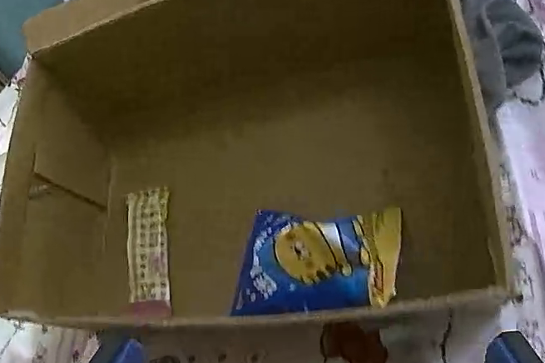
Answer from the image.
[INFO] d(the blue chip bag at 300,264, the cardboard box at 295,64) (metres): 0.142
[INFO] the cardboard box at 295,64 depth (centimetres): 34.0
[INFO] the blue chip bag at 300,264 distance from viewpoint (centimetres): 27.7
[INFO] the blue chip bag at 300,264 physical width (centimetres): 5.0
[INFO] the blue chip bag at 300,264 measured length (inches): 3.5
